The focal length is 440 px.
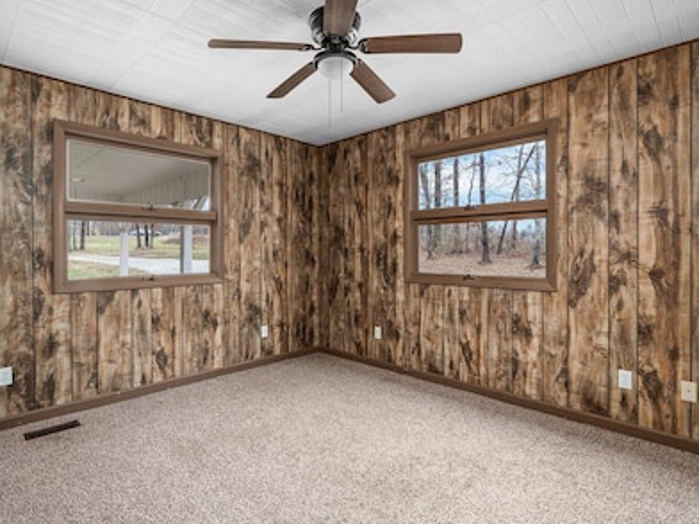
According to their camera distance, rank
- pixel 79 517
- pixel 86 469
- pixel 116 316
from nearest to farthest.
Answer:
1. pixel 79 517
2. pixel 86 469
3. pixel 116 316

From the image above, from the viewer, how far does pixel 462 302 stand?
12.4ft

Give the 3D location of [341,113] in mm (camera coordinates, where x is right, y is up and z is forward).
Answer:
(-73, 1357, 3900)

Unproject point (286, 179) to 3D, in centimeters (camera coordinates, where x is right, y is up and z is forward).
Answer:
(-70, 92, 475)

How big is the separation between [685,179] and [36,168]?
429cm

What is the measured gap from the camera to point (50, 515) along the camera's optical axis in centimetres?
201

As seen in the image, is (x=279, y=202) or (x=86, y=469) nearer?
(x=86, y=469)

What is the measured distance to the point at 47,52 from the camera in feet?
8.90

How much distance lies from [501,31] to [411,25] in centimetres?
54

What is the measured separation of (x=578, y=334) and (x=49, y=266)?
12.5 ft

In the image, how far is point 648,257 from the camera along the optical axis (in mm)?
2781

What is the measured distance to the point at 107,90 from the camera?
3.35m

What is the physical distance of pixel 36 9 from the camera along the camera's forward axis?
7.32 feet

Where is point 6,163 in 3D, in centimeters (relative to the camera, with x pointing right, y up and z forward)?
(-235, 68, 295)

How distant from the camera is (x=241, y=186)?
14.2 ft

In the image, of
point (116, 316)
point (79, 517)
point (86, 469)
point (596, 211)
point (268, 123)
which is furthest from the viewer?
point (268, 123)

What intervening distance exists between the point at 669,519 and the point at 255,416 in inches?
95.1

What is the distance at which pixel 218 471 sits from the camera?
7.91ft

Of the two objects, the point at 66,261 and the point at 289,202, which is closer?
the point at 66,261

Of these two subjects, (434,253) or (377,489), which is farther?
(434,253)

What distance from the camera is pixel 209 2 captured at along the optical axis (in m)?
2.16

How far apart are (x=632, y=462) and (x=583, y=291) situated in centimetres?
108

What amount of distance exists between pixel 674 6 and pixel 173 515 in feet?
11.5
